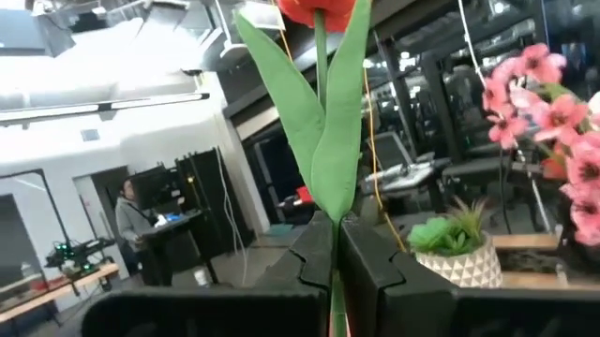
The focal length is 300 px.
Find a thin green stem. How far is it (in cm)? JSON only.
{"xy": [320, 14], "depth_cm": 11.9}
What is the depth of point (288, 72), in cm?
10.6
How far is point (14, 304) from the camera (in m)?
2.136
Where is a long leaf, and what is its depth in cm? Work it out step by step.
Pixel: (294, 98)
Endpoints: (277, 107), (313, 91)
Apparent size = sqrt((313 - 277)^2 + (107 - 91)^2) = 39 px
Actual size: about 1.4 cm
Distance = focal length * actual size / apparent size = 300 * 1.4 / 39 = 10.8 cm
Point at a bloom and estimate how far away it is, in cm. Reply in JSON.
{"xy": [538, 65], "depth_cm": 24.8}
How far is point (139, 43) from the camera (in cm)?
307.5
